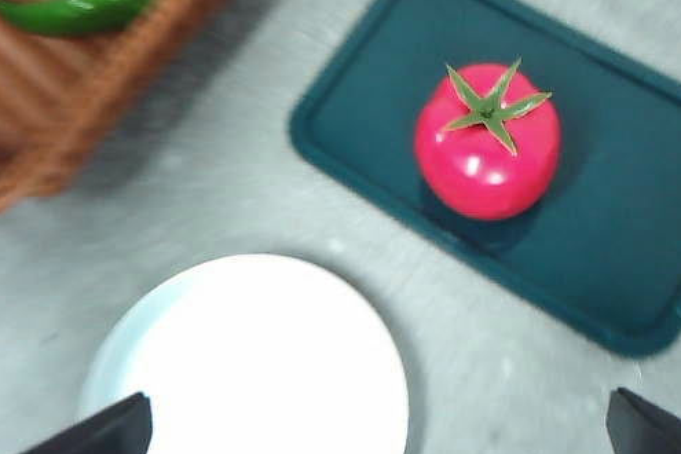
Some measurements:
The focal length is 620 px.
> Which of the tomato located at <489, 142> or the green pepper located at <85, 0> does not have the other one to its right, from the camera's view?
The tomato
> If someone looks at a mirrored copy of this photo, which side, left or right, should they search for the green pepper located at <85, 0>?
Right
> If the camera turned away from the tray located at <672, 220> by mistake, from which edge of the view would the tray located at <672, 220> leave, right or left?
Right
